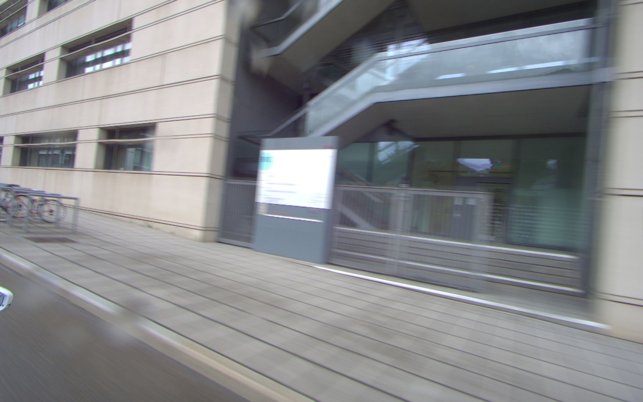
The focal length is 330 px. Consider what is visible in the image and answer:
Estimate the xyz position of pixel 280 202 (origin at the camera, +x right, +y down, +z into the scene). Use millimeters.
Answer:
(-1168, -211, 9074)

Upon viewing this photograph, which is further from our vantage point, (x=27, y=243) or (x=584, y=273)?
(x=584, y=273)

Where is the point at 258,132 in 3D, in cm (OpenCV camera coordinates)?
(-290, -332, 1471)

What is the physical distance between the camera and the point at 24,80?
21453 mm

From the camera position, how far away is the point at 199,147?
34.6ft

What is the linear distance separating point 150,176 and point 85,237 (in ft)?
13.0

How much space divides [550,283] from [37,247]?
11.1 metres

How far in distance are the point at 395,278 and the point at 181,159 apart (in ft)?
25.9

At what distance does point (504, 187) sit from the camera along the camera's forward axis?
14.6 metres

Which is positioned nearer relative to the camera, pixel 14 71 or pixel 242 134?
pixel 242 134

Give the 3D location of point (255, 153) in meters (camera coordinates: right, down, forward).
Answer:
(-3.01, -2.39, 14.68)

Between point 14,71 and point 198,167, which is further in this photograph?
point 14,71

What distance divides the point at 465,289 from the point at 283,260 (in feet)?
14.2

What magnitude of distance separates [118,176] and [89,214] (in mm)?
2013

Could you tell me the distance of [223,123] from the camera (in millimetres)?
10581

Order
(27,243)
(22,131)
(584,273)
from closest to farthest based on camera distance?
(27,243) → (584,273) → (22,131)

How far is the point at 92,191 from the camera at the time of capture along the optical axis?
1394cm

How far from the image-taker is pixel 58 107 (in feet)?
53.3

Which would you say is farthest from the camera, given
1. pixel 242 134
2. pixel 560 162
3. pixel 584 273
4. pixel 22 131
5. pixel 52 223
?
pixel 22 131

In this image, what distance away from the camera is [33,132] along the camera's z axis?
57.9 feet

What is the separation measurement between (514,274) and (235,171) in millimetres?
10070

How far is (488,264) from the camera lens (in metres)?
8.82

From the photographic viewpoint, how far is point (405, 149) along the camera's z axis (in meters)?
14.1
